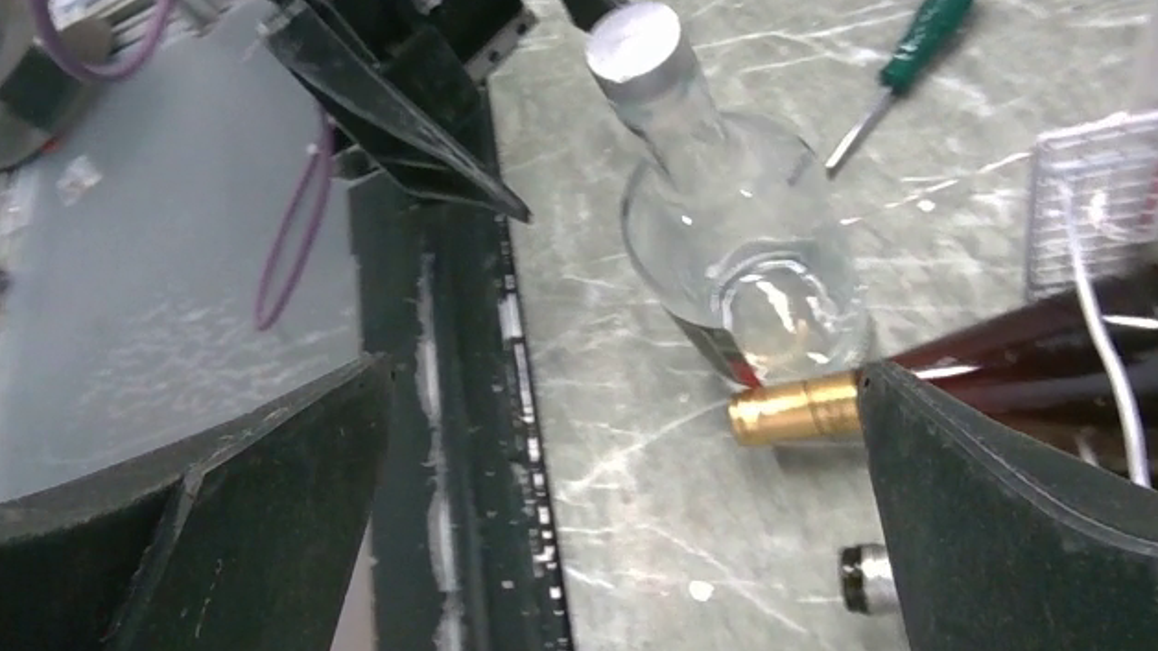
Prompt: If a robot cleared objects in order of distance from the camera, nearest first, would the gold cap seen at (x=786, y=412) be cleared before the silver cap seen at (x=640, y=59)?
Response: no

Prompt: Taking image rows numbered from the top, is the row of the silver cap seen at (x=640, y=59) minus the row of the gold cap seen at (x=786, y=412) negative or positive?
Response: negative

